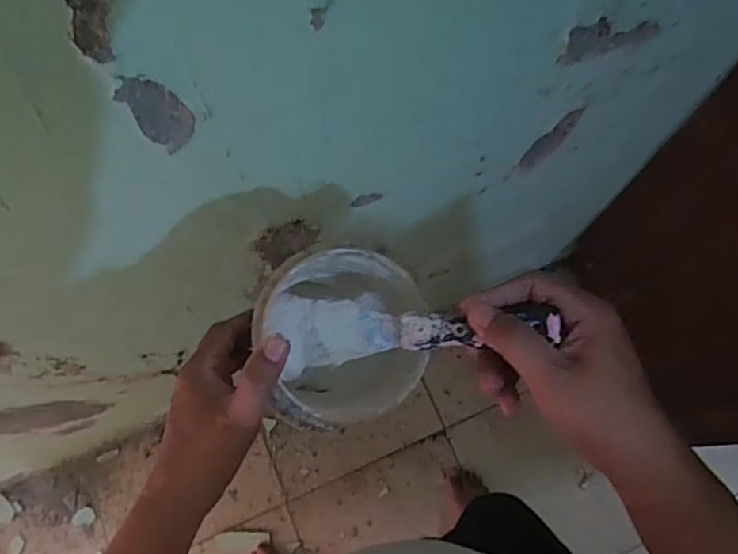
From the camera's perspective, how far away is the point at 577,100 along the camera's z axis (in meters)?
0.676

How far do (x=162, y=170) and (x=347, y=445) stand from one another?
99.7 cm

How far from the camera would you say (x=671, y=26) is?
0.604 meters

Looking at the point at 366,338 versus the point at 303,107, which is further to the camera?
the point at 303,107

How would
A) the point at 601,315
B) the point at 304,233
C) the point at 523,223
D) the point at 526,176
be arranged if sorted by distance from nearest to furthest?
1. the point at 601,315
2. the point at 304,233
3. the point at 526,176
4. the point at 523,223

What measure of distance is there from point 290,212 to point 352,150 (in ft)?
0.358

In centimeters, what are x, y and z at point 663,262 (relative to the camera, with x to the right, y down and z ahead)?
(60.4, -3.0, 115.9)

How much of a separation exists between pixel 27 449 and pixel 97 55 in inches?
49.46

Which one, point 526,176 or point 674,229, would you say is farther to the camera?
point 674,229

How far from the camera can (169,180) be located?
1.642 feet

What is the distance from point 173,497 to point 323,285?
184mm

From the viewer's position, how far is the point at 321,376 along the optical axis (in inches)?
17.36

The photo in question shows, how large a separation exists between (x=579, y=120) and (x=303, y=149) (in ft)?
1.289

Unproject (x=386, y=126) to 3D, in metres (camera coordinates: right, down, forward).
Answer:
(0.017, -0.148, 0.554)

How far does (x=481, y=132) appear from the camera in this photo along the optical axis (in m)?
0.647

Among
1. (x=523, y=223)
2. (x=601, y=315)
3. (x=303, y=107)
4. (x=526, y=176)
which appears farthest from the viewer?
(x=523, y=223)

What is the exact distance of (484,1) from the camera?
0.483m

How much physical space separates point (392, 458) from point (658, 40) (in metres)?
1.025

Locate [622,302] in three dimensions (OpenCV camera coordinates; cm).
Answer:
(59.6, 6.0, 132.6)

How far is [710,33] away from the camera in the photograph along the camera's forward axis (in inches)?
26.22

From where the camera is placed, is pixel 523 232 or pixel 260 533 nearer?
pixel 523 232

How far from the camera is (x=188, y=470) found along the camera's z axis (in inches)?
13.91

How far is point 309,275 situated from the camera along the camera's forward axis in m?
0.435
